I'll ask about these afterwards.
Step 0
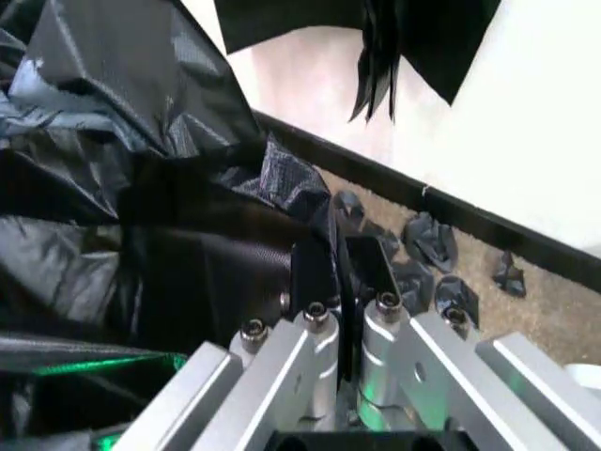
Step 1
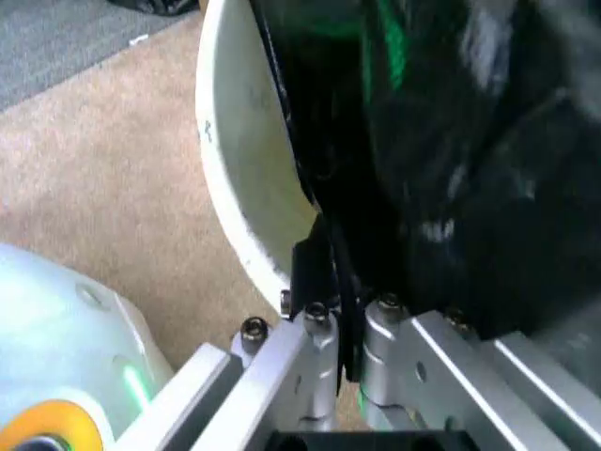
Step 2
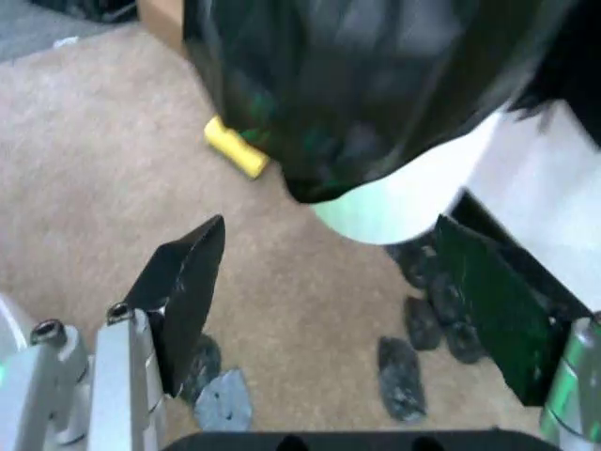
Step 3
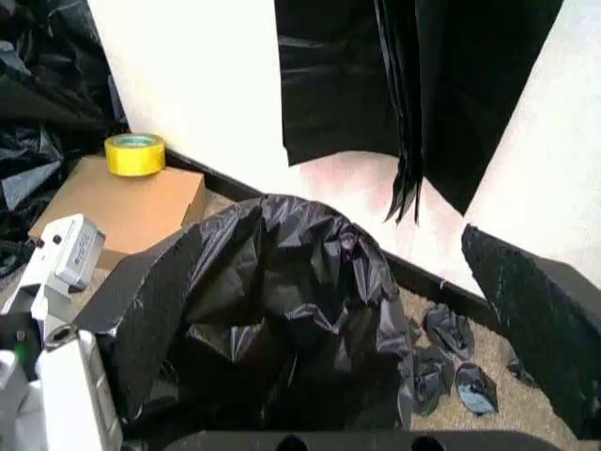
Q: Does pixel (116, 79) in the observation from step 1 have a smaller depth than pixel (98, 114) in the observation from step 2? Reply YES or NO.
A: NO
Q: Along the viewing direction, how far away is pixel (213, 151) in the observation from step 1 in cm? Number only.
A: 14.8
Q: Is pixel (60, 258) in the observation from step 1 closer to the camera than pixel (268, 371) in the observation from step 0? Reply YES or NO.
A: NO
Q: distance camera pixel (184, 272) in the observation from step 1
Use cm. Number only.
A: 48.8
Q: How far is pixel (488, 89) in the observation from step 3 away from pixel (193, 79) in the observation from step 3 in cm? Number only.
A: 49.9
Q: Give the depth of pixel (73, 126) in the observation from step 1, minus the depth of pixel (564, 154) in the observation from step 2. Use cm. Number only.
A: 15.6
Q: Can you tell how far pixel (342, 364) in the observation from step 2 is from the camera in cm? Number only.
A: 41.9
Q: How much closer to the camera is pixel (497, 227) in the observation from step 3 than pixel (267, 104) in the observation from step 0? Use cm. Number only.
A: 7.0
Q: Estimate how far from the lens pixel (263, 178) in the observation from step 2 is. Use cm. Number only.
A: 54.1
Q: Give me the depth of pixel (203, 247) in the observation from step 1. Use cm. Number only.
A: 50.5
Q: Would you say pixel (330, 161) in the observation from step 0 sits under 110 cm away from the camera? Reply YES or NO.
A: YES
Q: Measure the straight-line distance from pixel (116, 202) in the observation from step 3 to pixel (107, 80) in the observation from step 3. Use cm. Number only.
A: 25.7
